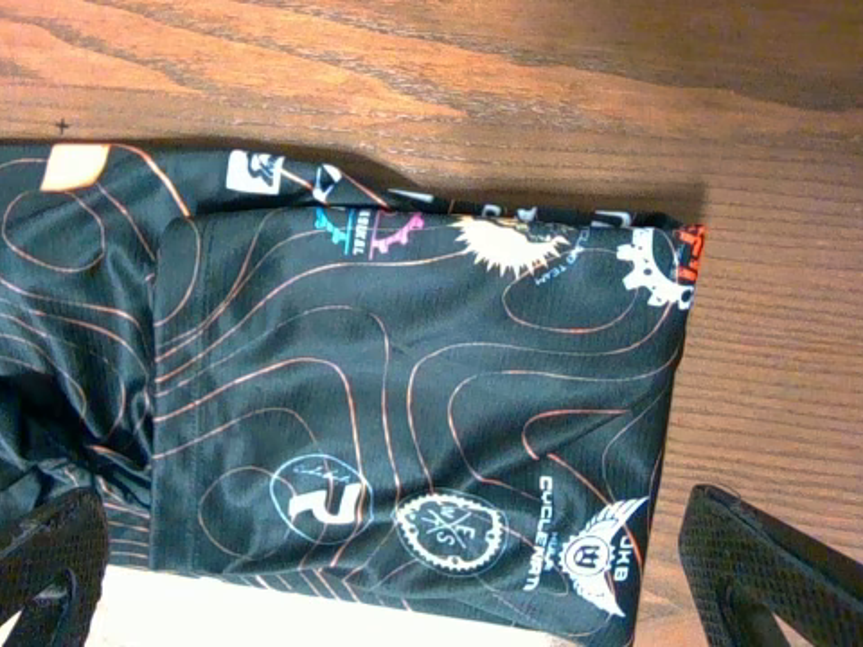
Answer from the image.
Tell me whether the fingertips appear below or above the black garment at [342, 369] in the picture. Below.
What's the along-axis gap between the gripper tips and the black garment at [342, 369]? 11.6 centimeters.
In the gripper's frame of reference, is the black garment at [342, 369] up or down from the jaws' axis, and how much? Down by 3.4 centimeters.
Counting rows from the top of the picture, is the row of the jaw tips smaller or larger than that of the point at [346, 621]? Smaller.
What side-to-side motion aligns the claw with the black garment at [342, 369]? Left by 1.8 centimeters.
